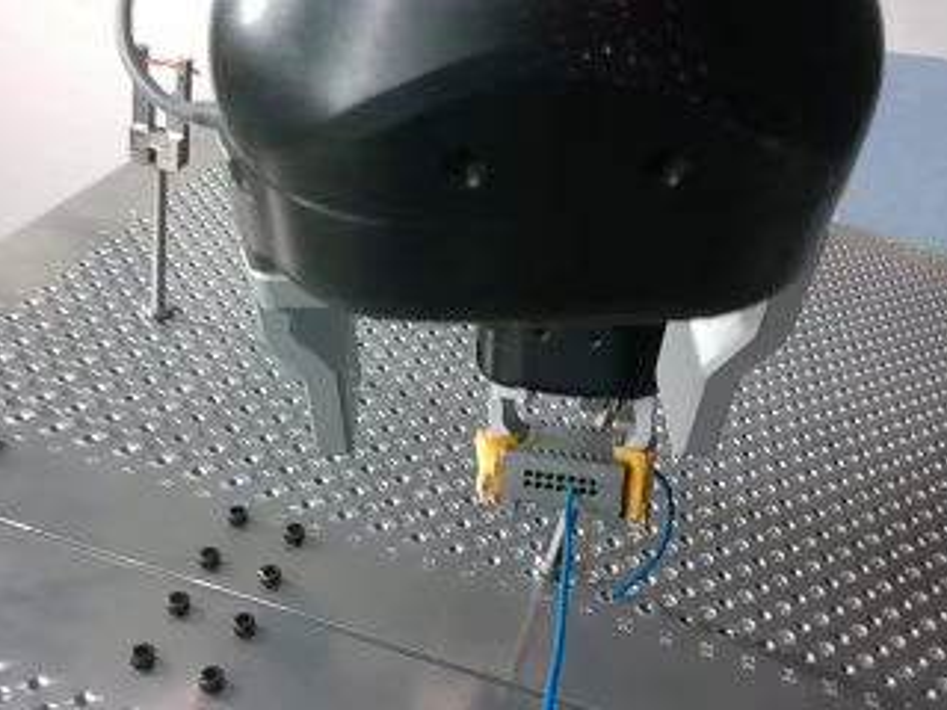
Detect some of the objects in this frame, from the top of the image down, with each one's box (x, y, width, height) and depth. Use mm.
blue wire: [542, 488, 35, 222]; 403 mm
black screw: [231, 612, 26, 27]; 390 mm
black screw: [130, 642, 27, 30]; 367 mm
black screw: [198, 666, 27, 29]; 364 mm

